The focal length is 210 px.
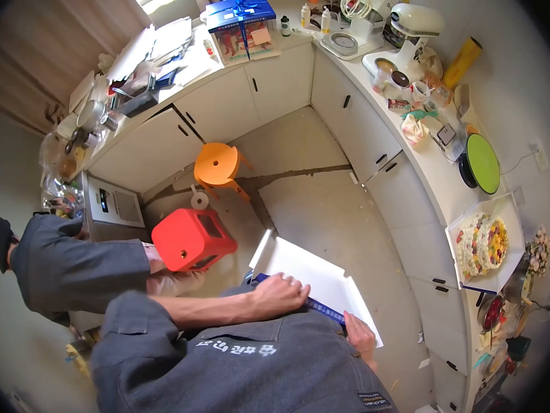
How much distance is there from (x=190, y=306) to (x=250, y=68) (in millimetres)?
1164

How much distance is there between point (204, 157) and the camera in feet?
3.85

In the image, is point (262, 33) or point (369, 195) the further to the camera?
point (369, 195)

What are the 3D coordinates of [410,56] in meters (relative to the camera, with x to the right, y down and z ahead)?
(0.701, -0.743, 0.702)

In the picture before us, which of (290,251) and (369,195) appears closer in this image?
(290,251)

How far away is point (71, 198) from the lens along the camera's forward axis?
0.78 m

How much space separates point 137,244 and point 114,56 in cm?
132.0

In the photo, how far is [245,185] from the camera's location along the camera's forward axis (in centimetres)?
159.7

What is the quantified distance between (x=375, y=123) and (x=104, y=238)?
164.4cm

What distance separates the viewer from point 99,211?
3.111ft

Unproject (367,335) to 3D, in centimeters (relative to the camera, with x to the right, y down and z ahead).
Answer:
(21.0, 28.9, 37.8)

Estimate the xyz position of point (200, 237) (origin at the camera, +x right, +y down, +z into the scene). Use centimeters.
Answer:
(-39.4, 16.4, 106.9)

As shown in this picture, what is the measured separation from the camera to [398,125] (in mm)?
767

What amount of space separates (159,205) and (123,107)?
1001 mm

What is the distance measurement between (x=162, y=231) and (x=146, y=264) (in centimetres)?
30.8

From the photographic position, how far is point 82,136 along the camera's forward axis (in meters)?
0.80

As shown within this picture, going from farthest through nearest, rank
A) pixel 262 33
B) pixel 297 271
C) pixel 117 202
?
pixel 117 202, pixel 262 33, pixel 297 271

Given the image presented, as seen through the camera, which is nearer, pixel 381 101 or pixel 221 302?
pixel 221 302

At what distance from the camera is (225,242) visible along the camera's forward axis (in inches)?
52.05

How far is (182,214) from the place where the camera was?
3.418ft

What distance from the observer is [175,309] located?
0.973 ft

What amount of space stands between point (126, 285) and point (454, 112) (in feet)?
5.80

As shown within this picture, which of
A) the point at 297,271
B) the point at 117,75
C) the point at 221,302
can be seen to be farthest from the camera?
the point at 117,75
